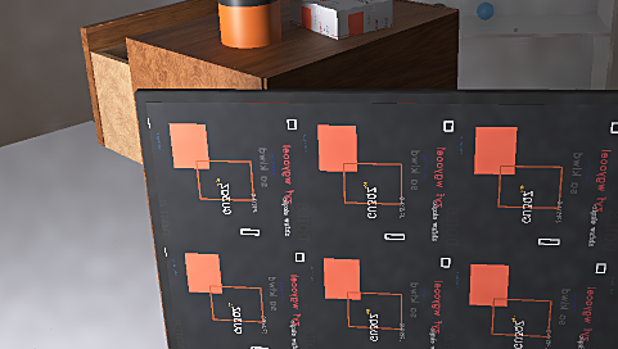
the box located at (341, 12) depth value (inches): 31.5
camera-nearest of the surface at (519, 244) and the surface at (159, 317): surface at (519, 244)
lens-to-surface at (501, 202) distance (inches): 25.9
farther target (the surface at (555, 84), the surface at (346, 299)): surface at (555, 84)
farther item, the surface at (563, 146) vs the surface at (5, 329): surface at (5, 329)
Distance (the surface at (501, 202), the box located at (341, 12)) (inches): 10.1
